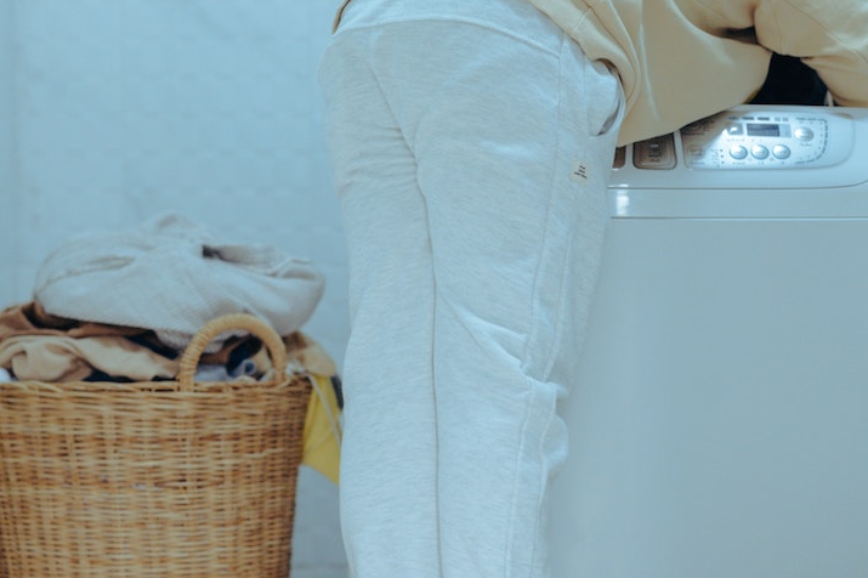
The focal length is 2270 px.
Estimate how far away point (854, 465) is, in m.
2.118
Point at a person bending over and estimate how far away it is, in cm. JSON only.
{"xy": [522, 239], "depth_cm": 184.2}
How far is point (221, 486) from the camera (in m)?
2.243
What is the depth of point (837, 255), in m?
2.124
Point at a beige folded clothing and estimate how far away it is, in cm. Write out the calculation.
Location: (175, 279)
Edge pixels: (38, 275), (324, 285)
Size in the image = √((324 - 38)² + (285 - 275)²) = 286 px
True size ≈ 28.8 cm
Distance from the camera = focal length · true size / size in the image = 2270 · 28.8 / 286 = 228.6 cm
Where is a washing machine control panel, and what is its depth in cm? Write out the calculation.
Location: (749, 141)
Edge pixels: (618, 158), (854, 132)
Size in the image = √((854 - 618)² + (158 - 132)²) = 237 px
True size ≈ 22.4 cm
Distance from the camera = focal length · true size / size in the image = 2270 · 22.4 / 237 = 214.5 cm
